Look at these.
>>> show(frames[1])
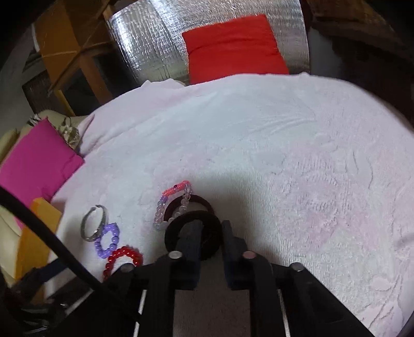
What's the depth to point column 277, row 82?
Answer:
Point column 277, row 82 sits 0.328 meters from the camera.
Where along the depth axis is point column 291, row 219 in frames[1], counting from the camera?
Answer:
The scene depth at point column 291, row 219 in frames[1] is 0.117 meters.
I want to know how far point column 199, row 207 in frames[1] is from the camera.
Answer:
The photo places point column 199, row 207 in frames[1] at a depth of 0.153 meters.
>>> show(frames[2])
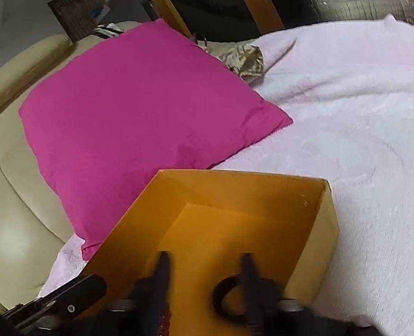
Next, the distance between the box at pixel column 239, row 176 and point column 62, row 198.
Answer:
The segment joining the box at pixel column 239, row 176 and point column 62, row 198 has a length of 0.282 meters.
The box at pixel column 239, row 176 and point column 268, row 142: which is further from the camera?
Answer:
Of the box at pixel column 239, row 176 and point column 268, row 142, the one farther from the camera is point column 268, row 142.
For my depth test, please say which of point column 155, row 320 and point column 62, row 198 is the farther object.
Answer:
Between point column 155, row 320 and point column 62, row 198, the more distant from the lens is point column 62, row 198.
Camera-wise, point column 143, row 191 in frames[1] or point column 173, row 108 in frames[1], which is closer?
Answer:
Between point column 143, row 191 in frames[1] and point column 173, row 108 in frames[1], the one that comes first in depth is point column 143, row 191 in frames[1].
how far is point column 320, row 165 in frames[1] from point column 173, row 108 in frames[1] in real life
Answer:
The 3D distance between point column 173, row 108 in frames[1] and point column 320, row 165 in frames[1] comes to 0.357 meters.
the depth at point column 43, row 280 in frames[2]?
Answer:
Seen from the camera, point column 43, row 280 in frames[2] lies at a depth of 0.363 meters.
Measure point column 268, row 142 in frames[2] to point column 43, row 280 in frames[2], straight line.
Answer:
A straight line from point column 268, row 142 in frames[2] to point column 43, row 280 in frames[2] would be 0.470 meters long.
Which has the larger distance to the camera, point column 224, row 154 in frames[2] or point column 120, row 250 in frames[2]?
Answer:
Of point column 224, row 154 in frames[2] and point column 120, row 250 in frames[2], the camera is farther from point column 224, row 154 in frames[2].
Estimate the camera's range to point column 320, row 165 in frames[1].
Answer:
From the lens, point column 320, row 165 in frames[1] is about 0.140 meters away.
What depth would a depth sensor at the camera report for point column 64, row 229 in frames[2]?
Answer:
Point column 64, row 229 in frames[2] lies at roughly 0.401 meters from the camera.
